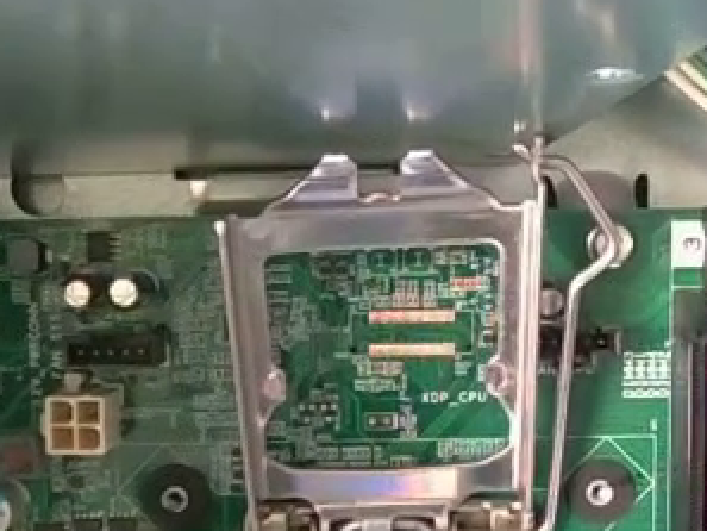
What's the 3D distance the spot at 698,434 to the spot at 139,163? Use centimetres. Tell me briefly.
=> Around 10.5cm.
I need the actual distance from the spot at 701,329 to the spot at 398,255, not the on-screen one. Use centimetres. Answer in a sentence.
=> They're about 5.3cm apart.
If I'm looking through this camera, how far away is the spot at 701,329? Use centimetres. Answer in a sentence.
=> The spot at 701,329 sits about 16.1cm away.
